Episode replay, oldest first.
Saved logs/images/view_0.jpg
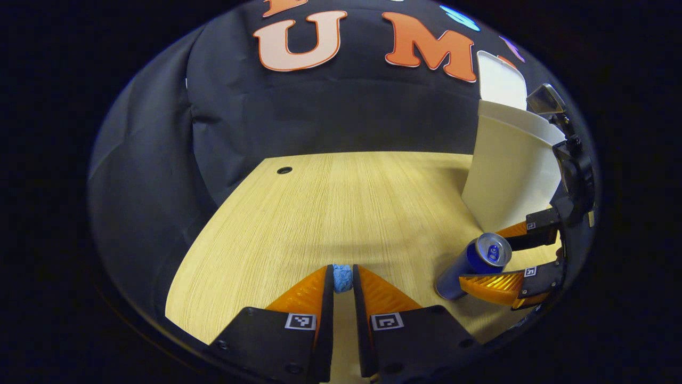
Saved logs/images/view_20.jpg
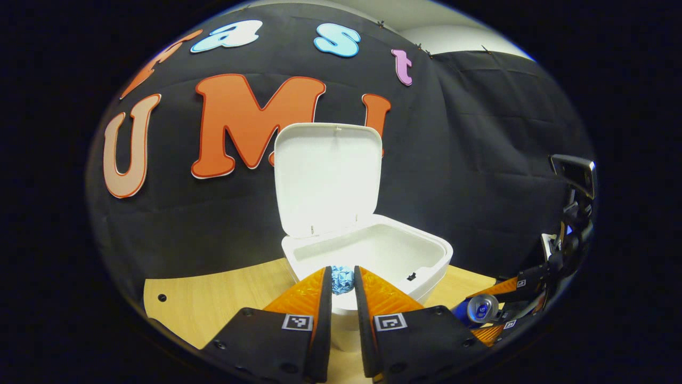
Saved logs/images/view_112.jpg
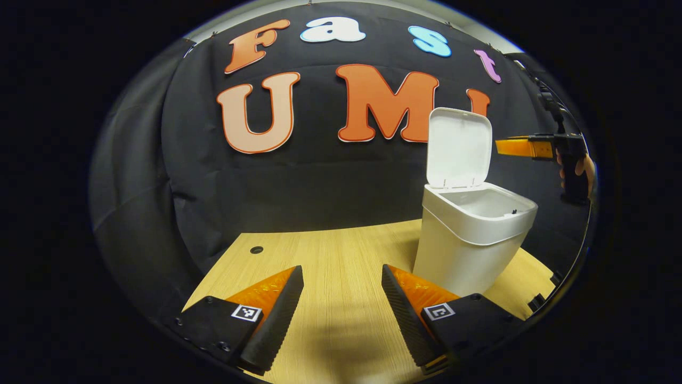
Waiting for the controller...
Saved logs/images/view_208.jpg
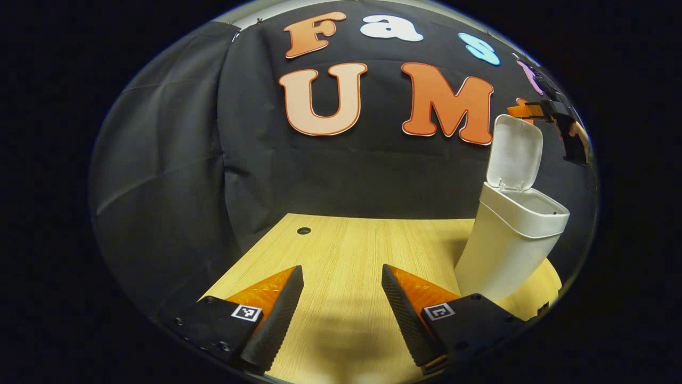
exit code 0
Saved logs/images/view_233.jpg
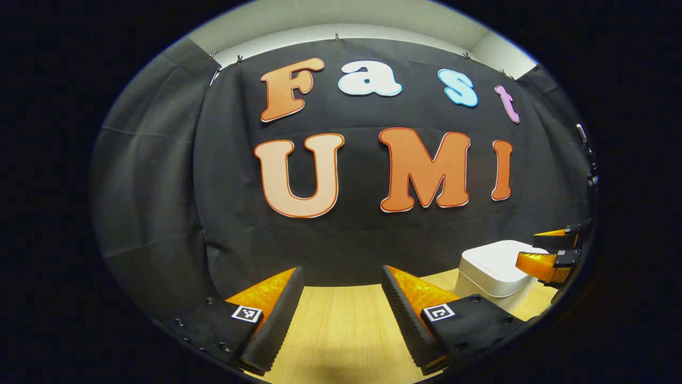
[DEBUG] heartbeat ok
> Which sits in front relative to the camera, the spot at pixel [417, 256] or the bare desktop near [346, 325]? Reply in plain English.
the bare desktop near [346, 325]
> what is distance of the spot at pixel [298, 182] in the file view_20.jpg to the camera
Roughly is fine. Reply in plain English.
Depth: 260 millimetres.
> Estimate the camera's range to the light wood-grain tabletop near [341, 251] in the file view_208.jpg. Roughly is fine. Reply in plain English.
It's about 533 millimetres away.
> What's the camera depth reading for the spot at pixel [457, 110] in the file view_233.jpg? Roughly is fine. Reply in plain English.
It's about 494 millimetres away.
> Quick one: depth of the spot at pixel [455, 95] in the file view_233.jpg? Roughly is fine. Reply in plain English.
487 millimetres from the camera.
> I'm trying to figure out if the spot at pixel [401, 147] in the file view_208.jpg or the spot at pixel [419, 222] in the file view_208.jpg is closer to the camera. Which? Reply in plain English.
The spot at pixel [401, 147] in the file view_208.jpg is nearer the lens.
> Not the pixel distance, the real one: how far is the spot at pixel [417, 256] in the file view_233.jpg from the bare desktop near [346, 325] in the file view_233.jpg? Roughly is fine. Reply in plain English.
398 millimetres
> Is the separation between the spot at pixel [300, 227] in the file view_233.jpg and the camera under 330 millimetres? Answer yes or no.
no
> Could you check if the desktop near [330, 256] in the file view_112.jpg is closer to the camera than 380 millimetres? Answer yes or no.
no
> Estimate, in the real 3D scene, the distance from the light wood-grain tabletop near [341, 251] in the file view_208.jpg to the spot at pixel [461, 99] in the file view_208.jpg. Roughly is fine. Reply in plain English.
728 millimetres
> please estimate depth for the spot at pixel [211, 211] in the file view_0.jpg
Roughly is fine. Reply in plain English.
Roughly 479 millimetres from the viewpoint.
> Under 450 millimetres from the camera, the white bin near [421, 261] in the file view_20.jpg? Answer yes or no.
yes
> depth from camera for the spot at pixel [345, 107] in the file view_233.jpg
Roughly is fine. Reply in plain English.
I'd estimate 517 millimetres.
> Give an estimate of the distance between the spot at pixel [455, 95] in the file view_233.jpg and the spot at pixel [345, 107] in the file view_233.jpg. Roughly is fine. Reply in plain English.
Approximately 506 millimetres.
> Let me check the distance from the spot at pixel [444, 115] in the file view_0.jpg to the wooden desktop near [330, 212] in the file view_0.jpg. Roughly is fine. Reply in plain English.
564 millimetres
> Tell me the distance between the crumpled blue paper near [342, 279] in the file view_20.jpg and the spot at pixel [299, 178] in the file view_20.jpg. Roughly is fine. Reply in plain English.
Around 185 millimetres.
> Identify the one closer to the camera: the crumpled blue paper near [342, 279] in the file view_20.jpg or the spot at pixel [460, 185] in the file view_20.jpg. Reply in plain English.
The nearer one is the crumpled blue paper near [342, 279] in the file view_20.jpg.
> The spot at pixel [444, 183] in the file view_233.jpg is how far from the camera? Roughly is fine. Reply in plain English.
Close to 531 millimetres.
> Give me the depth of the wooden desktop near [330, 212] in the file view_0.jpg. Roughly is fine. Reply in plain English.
353 millimetres from the camera.
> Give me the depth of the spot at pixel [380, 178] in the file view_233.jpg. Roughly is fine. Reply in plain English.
I'd estimate 540 millimetres.
